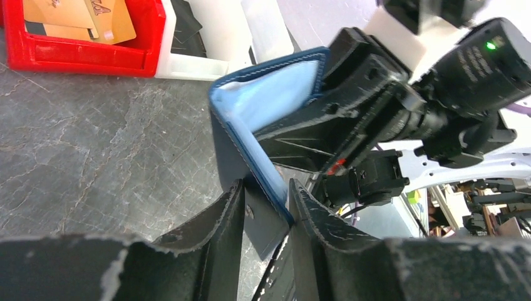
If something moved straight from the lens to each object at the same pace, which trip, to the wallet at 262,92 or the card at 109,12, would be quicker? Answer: The wallet.
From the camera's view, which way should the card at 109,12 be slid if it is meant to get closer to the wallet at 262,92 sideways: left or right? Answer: Right.
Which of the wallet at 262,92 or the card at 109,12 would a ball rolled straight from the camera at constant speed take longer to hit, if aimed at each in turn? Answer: The card.
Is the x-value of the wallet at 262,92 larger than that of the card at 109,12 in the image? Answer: Yes.
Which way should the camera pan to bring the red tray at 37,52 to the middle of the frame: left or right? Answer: Left.
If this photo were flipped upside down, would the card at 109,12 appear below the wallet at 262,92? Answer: Yes.
